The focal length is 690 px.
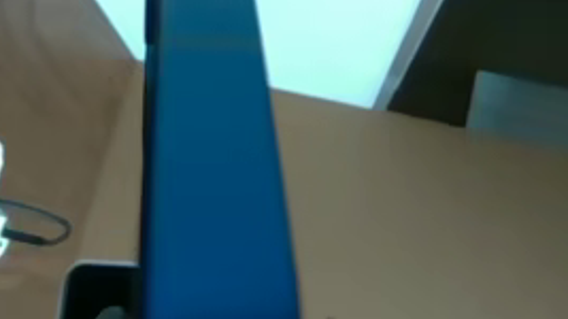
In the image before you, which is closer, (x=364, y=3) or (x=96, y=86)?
(x=364, y=3)

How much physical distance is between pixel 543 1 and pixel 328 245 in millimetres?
409

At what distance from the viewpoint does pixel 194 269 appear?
0.061 meters

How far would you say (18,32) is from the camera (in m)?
0.624

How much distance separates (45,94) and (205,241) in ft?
2.335

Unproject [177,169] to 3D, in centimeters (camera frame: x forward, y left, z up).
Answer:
(6.9, 1.1, -0.1)

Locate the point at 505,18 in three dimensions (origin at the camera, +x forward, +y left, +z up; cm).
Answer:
(93.8, -28.4, 18.6)

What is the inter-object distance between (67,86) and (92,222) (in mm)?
256

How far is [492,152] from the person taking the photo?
93.2 centimetres

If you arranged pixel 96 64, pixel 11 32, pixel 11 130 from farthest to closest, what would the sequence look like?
pixel 96 64 → pixel 11 130 → pixel 11 32

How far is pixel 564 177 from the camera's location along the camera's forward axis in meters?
0.918

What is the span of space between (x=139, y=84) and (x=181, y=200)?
3.276ft

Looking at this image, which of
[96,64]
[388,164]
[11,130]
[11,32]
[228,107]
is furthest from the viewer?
[388,164]

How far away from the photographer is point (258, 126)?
0.076 meters

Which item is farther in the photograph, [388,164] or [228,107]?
[388,164]

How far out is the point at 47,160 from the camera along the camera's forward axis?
2.557 feet

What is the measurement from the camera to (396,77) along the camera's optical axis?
85.3 centimetres

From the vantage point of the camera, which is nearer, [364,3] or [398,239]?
[364,3]

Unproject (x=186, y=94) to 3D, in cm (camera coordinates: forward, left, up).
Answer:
(7.7, 1.1, 0.7)

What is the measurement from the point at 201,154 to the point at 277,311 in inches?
0.75

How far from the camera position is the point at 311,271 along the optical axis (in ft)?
3.013

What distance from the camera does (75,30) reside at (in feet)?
2.504

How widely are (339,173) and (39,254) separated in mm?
400
